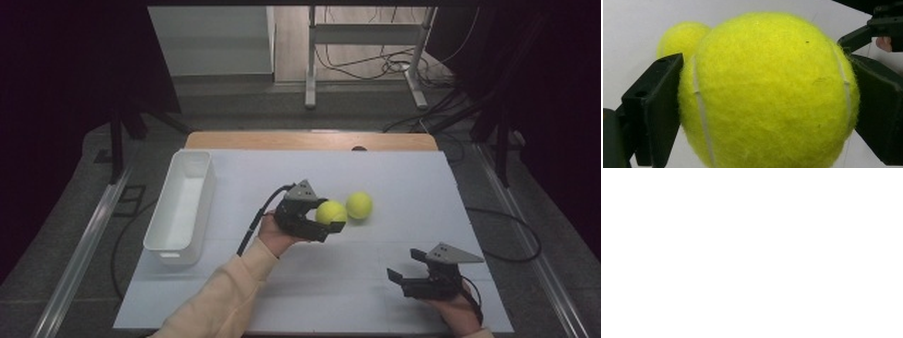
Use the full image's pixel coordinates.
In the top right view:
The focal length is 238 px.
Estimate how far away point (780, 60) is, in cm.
7.7
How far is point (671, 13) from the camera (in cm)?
32.3
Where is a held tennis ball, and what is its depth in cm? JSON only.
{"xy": [770, 97], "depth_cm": 7.6}
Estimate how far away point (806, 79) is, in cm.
7.7
